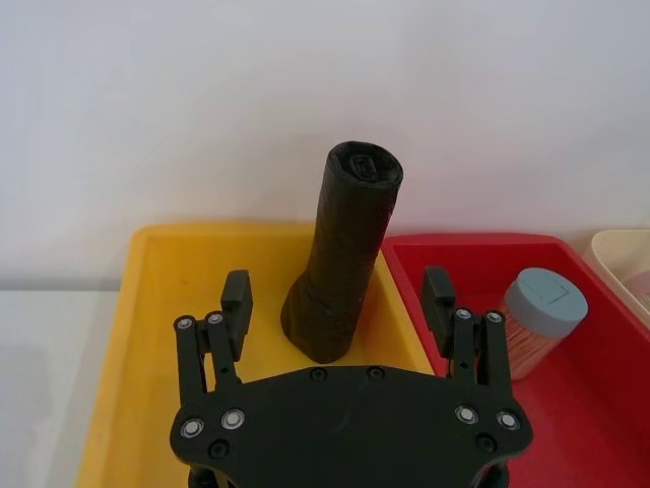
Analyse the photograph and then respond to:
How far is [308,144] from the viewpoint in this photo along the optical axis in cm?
31.1

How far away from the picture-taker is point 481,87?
0.965 ft

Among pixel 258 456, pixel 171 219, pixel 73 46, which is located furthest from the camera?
pixel 171 219

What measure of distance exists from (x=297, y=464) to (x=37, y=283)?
36.9 centimetres

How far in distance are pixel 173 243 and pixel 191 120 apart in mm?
100

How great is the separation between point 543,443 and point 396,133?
260 mm

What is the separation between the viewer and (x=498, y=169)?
0.347 m

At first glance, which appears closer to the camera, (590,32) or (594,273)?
(590,32)

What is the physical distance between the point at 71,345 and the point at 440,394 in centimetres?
30.2

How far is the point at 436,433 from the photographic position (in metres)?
0.105

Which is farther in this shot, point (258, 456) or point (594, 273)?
point (594, 273)

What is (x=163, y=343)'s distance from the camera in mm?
310

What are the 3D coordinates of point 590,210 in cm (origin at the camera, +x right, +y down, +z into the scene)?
(26.3, -3.4, 39.1)

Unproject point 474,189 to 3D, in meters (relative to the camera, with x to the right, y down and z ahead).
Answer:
(0.136, -0.050, 0.359)

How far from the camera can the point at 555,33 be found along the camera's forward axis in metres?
0.271

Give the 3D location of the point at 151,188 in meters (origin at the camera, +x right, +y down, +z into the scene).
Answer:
(-0.139, -0.046, 0.321)

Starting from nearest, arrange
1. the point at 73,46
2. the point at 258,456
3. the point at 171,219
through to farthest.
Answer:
1. the point at 258,456
2. the point at 73,46
3. the point at 171,219

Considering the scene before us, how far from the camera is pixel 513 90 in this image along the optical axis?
0.298 m

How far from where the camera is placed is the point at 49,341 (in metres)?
0.307

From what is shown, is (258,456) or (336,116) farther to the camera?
(336,116)

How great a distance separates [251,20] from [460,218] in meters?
0.247

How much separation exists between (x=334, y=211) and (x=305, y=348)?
0.449 feet

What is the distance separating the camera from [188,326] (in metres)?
0.149
